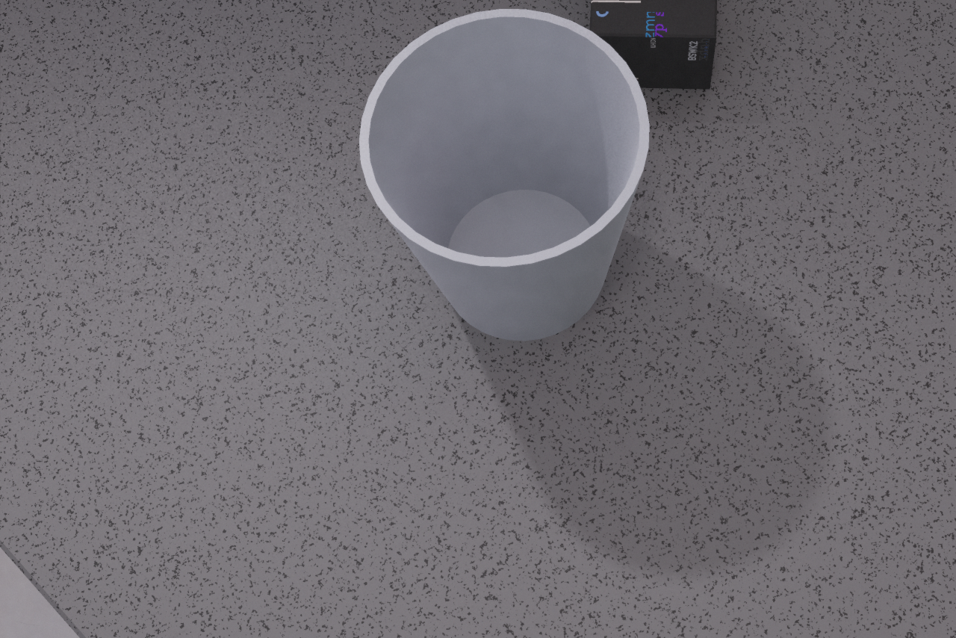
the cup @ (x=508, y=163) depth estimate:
51.9 cm.
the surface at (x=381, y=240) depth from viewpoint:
53.7 cm.
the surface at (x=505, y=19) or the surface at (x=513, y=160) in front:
The surface at (x=505, y=19).
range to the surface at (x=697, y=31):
51.3 cm.
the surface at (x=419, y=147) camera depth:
48.0 cm.
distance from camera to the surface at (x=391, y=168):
46.0 cm.
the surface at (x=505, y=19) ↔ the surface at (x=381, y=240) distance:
11.9 cm.
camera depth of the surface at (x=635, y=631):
47.5 cm.
